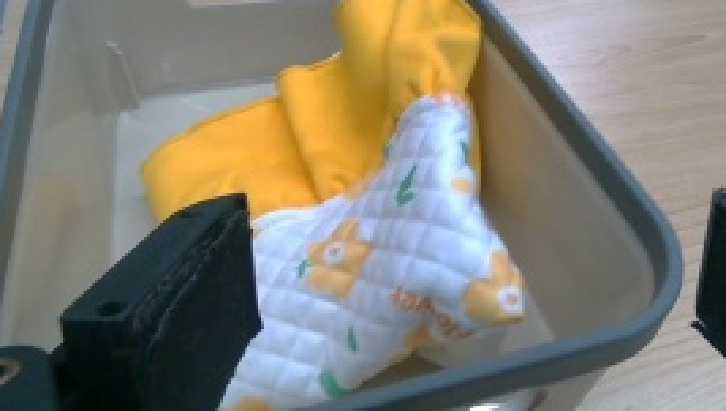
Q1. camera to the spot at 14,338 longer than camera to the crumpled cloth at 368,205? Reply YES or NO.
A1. NO

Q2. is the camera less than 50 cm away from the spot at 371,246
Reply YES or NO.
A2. YES

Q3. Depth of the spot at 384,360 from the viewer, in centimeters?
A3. ~19.6 cm

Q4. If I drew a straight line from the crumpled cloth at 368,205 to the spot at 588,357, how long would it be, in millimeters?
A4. ~101 mm

